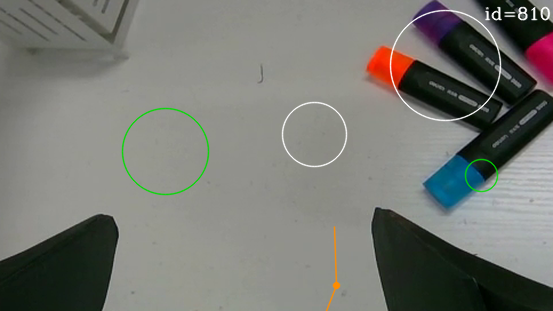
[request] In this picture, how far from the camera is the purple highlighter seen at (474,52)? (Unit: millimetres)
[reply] 336 millimetres
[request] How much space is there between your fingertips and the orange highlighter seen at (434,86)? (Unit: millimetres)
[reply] 248 millimetres
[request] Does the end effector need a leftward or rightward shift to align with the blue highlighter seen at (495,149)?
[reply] right
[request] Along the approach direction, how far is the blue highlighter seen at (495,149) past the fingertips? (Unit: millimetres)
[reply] 125 millimetres
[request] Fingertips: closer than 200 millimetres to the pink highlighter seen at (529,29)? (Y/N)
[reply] N
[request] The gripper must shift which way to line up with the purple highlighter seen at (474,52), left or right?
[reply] right
